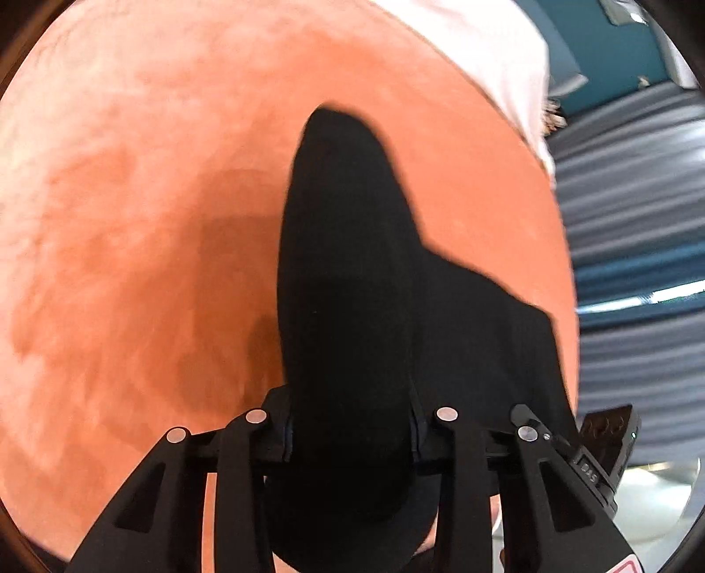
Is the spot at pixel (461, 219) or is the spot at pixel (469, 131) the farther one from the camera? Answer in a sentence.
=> Of the spot at pixel (461, 219) and the spot at pixel (469, 131), the one sitting further away is the spot at pixel (469, 131).
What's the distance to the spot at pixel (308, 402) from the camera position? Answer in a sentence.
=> Relative to the camera, the spot at pixel (308, 402) sits at a depth of 85 mm.
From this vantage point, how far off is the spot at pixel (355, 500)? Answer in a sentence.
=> The depth of the spot at pixel (355, 500) is 76 mm.
